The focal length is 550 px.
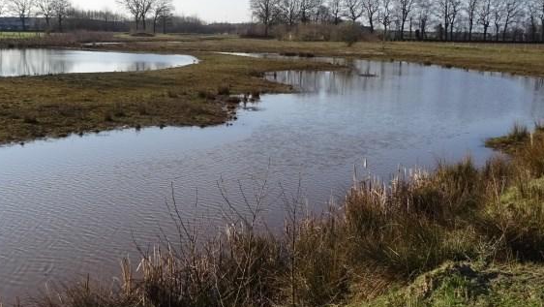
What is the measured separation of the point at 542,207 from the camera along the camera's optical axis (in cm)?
719

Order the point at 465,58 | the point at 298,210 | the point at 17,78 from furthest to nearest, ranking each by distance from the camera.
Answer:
the point at 465,58 > the point at 17,78 > the point at 298,210

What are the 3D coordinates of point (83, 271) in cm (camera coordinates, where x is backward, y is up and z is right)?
(-757, -167, -266)

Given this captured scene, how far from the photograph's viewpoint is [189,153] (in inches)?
603

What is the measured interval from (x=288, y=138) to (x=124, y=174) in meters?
6.92

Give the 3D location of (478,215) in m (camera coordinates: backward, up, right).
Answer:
(-7.59, -0.81, 2.70)

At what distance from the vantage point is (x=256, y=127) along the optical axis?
2015cm

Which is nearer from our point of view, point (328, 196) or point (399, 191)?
point (399, 191)

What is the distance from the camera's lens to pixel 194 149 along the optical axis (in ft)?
52.0

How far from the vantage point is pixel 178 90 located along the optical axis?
90.0ft

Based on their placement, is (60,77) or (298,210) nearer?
(298,210)

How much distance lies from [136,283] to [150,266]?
0.26 meters

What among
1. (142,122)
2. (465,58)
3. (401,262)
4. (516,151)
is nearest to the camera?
(401,262)

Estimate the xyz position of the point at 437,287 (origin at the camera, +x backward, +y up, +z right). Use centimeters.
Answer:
(-541, -126, 154)

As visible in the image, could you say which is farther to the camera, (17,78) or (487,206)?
(17,78)

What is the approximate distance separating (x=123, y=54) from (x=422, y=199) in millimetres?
56982

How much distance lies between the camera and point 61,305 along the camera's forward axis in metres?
5.52

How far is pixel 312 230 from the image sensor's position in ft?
24.8

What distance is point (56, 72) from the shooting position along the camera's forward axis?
37.2 meters

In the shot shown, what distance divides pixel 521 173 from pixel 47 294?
8563 mm

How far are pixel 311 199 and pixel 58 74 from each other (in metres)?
25.6

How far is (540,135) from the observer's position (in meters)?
14.4

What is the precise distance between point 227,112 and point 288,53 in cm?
4236
